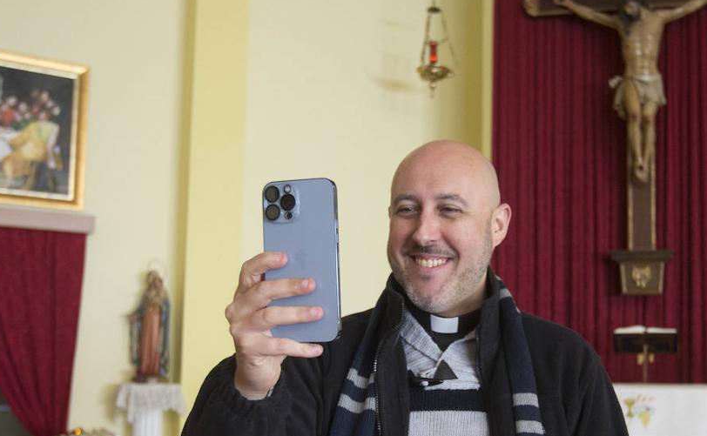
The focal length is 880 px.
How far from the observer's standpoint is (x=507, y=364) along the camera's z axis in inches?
70.6

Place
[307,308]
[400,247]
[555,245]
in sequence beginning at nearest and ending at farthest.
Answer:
[307,308] → [400,247] → [555,245]

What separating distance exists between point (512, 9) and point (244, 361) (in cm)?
767

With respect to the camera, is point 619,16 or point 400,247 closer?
point 400,247

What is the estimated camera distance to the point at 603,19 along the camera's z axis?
7.98 m

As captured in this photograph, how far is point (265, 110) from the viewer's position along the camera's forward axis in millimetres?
8121

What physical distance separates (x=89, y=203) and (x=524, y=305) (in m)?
3.95

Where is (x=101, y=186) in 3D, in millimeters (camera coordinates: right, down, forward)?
(-2060, -254, 7394)

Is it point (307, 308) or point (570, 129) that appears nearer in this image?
point (307, 308)

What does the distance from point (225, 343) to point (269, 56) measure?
8.71ft

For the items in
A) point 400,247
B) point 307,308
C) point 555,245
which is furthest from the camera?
point 555,245

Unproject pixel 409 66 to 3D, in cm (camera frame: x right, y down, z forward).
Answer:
(56, -151, 885)

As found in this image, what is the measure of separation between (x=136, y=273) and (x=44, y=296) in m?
0.77

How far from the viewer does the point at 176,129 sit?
25.3 ft

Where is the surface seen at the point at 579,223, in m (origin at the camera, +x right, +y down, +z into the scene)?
(2.10, 0.05, 8.10)

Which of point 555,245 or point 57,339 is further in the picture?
point 555,245

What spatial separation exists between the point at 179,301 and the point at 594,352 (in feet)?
19.3

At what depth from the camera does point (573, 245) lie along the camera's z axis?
8108 millimetres

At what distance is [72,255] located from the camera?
7035 mm

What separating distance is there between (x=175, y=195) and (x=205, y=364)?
146 centimetres

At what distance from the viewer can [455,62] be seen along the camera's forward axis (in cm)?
901

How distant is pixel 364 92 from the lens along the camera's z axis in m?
8.60

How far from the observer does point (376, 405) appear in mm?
1766
